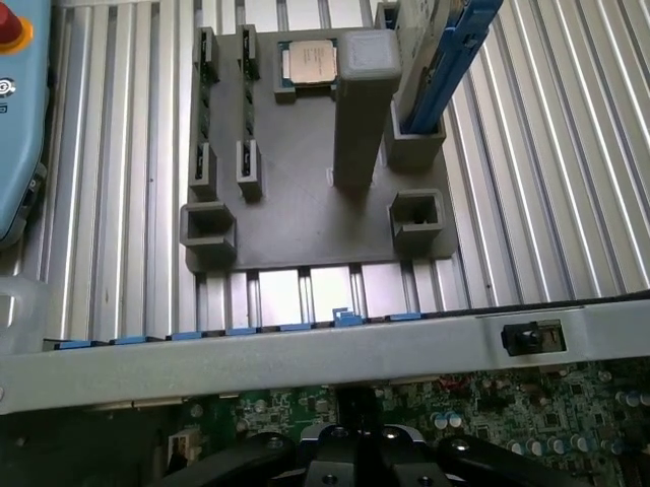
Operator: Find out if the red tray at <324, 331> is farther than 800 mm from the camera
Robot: No red tray in view, so I can't say.
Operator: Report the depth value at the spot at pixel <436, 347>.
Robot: It's 123 mm away.
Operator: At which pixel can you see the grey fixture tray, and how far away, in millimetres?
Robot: <306, 217>, 313 mm
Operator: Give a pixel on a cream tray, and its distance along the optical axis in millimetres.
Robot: This photo doesn't show any cream tray.
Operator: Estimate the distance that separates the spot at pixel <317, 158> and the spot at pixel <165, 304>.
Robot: I get 165 mm.
